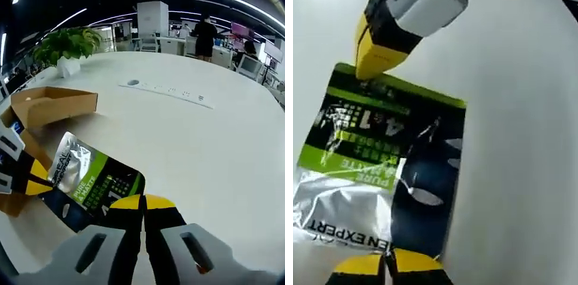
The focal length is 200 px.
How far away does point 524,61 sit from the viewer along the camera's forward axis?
19.8cm

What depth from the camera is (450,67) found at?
0.189 m

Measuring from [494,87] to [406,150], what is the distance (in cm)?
10.6

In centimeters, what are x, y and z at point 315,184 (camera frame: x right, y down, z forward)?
(-7.9, 2.8, 11.4)

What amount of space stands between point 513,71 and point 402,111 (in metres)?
0.127

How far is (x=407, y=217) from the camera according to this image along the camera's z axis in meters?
0.125

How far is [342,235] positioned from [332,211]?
17mm

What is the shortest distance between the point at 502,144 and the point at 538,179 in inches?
1.68

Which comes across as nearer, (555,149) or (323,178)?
(323,178)

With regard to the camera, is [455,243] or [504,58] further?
[504,58]

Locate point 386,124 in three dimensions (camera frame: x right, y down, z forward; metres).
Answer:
(-0.036, -0.014, 0.146)

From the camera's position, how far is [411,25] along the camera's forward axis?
0.285 feet

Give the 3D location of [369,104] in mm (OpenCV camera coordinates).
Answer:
(-50, -31, 147)

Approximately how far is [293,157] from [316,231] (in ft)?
0.301

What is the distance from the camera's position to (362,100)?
14.6 cm

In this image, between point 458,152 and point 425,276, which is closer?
point 425,276

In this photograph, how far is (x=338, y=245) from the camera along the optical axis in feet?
0.336

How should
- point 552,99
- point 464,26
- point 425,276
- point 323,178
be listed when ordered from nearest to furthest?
point 425,276 → point 323,178 → point 552,99 → point 464,26

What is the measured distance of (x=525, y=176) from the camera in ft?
0.491

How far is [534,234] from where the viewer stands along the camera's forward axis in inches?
5.21

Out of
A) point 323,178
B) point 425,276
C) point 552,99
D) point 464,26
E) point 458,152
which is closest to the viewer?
point 425,276

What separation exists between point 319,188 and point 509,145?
0.490 feet

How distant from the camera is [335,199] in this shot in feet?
0.373
